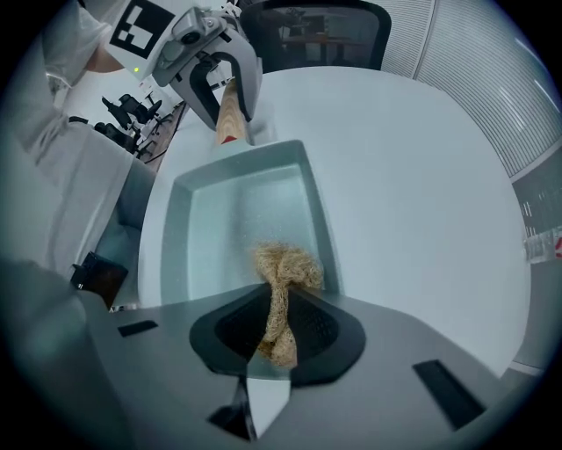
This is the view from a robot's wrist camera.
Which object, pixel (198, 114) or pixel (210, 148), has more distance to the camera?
pixel (210, 148)
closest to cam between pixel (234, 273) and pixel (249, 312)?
pixel (249, 312)
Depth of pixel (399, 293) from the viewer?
4 in
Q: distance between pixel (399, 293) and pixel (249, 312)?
5 in
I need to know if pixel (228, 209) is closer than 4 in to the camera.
nope
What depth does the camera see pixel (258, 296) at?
3 in
